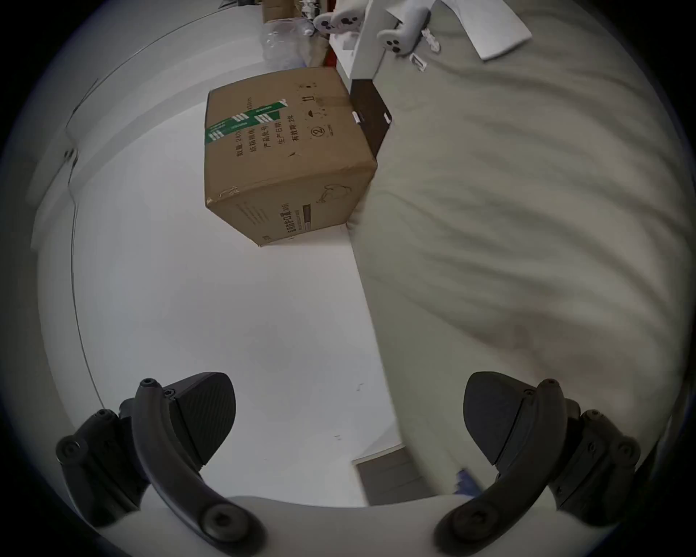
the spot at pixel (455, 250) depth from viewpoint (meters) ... 0.315
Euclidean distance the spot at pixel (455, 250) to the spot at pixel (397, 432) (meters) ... 1.070
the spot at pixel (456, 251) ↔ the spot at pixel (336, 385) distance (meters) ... 1.049
